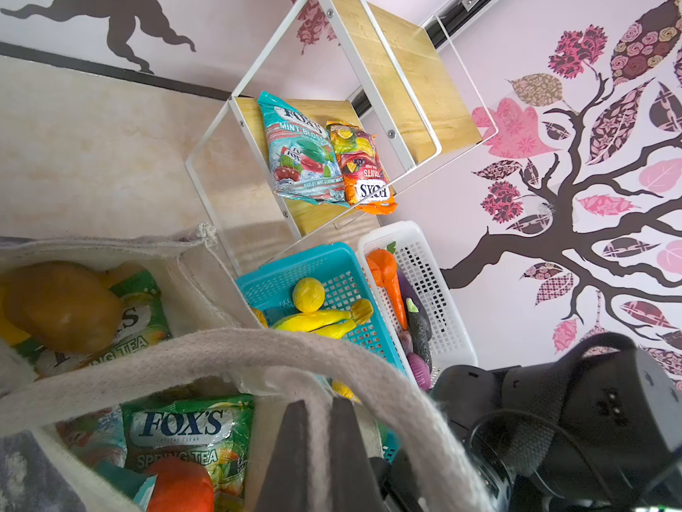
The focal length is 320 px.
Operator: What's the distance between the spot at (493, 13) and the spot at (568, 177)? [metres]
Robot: 0.365 m
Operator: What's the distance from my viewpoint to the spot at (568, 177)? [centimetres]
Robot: 67.5 cm
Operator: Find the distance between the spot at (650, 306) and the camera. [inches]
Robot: 25.1 in
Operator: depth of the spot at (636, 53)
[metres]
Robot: 0.588 m
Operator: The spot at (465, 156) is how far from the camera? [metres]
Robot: 0.787 m
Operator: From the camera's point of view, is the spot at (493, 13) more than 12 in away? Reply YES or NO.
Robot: YES
